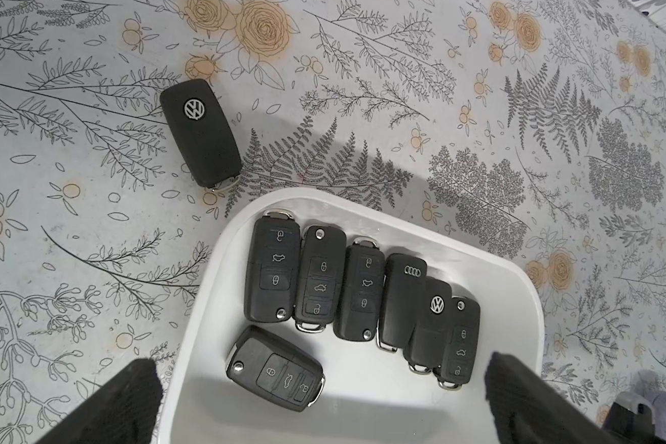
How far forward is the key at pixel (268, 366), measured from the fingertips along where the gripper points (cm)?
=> 8.4
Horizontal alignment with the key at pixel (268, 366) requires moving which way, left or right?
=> left
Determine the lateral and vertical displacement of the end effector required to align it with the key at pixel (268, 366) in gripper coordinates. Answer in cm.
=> left 3.1, then down 11.5
